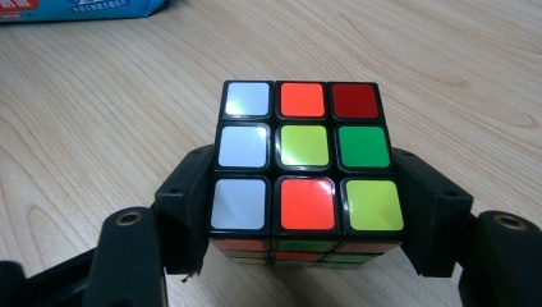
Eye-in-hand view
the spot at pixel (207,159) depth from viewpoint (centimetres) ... 7.7
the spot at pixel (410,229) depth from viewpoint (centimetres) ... 7.0
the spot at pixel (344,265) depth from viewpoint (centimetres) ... 10.0
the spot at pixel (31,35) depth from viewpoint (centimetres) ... 19.8
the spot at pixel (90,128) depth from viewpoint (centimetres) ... 15.8
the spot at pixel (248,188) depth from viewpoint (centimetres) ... 7.1
